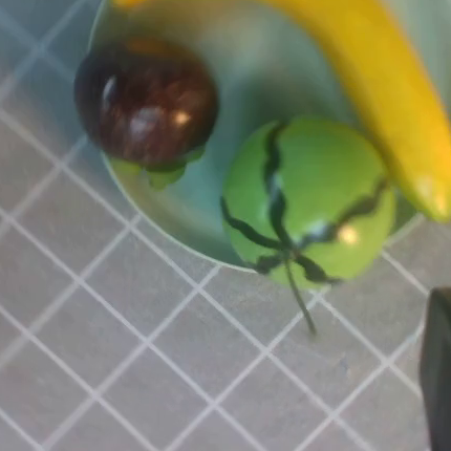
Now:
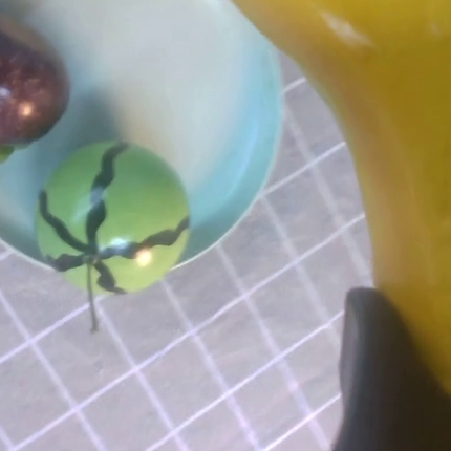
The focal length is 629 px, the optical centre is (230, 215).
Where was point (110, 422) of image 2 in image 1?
[375, 424]
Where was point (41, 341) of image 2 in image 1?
[276, 349]
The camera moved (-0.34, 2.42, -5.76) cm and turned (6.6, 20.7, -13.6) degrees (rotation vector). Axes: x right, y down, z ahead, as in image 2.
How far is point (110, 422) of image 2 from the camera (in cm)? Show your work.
Match in image 1: (375, 424)
Lens distortion: small
Without the rotation = (375, 424) rotated by (-6.6, -20.7, 13.6) degrees = (83, 510)
Disparity in y = 510 - 422 = 88 px
Pixels from centre = 510 - 215 = 295 px
Depth = (focal length × move down - pixels from centre × move ahead) / disparity = (629 × 2.42 - 295 × (-5.76)) / 88 = (1522.18 - (-1699.2)) / 88 = 3221.38 / 88 = 36.6 cm
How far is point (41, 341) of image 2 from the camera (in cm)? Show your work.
Match in image 1: (276, 349)
Lens distortion: small
Without the rotation = (276, 349) rotated by (-6.6, -20.7, 13.6) degrees = (-3, 415)
Disparity in y = 415 - 341 = 74 px
Pixels from centre = 415 - 215 = 200 px
Depth = (focal length × move down - pixels from centre × move ahead) / disparity = (629 × 2.42 - 200 × (-5.76)) / 74 = (1522.18 - (-1152)) / 74 = 2674.18 / 74 = 36.1 cm
